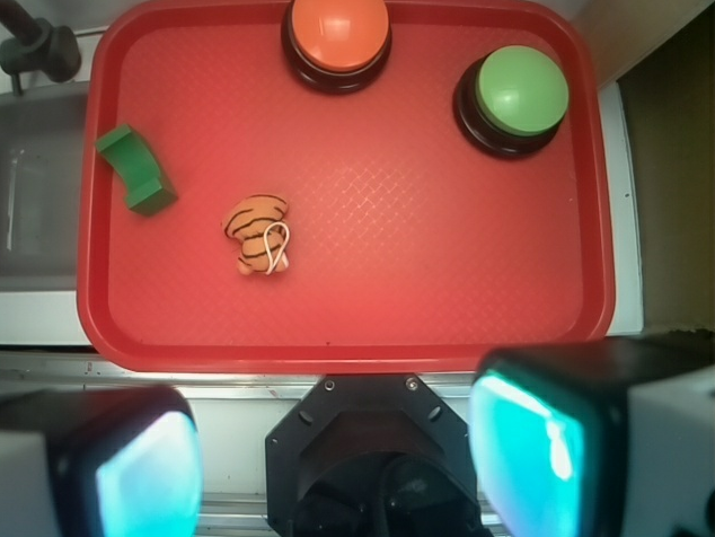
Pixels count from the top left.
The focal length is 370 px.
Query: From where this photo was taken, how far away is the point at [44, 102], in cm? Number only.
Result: 28.4
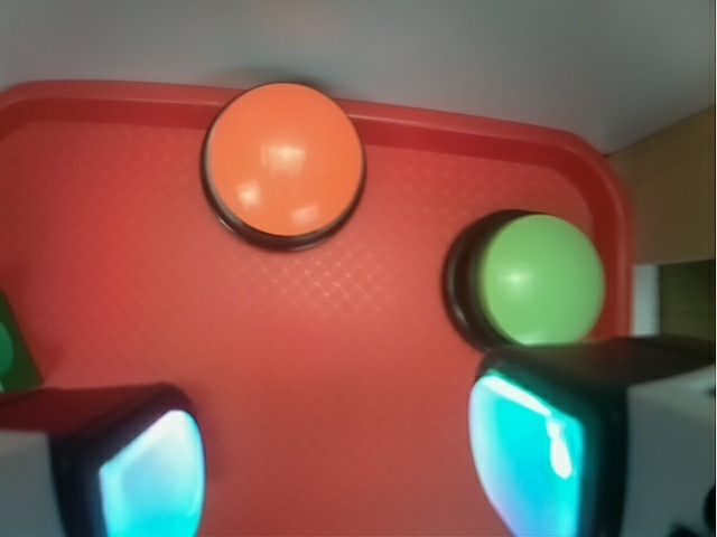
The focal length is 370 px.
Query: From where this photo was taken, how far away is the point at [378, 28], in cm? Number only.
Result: 15.6
